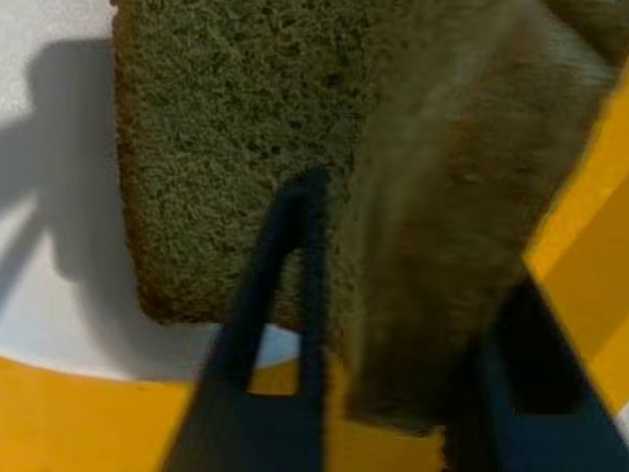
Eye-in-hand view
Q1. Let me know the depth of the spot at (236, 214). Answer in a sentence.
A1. It's about 14.6cm away.

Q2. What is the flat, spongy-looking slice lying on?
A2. A plate

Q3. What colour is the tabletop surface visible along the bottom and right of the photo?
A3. Yellow-orange

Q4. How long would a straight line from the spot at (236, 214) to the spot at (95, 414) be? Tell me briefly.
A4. About 8.8cm.

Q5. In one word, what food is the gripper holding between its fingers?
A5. Bread

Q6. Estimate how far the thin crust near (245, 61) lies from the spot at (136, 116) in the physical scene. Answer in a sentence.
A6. I'd say 2.6cm.

